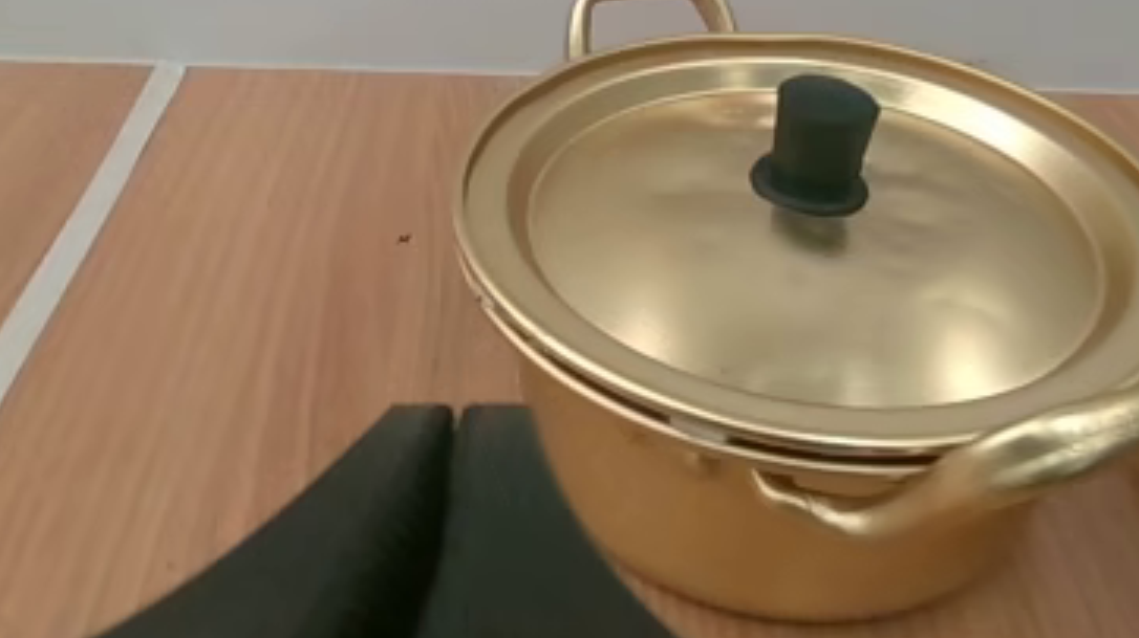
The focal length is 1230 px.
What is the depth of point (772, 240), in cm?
27.1
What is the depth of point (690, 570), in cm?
26.6
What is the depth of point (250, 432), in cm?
32.0
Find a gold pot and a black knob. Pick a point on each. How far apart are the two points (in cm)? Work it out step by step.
Gold pot: pixel (841, 328), depth ~ 24.9 cm
Black knob: pixel (813, 143), depth ~ 27.3 cm
Gap in the image plane ~ 3.8 cm
Depth gap = 27.3 - 24.9 = 2.4 cm
Straight-line distance = sqrt(gap in the image plane**2 + depth gap**2) = sqrt(3.8**2 + 2.4**2) = 4.5 cm
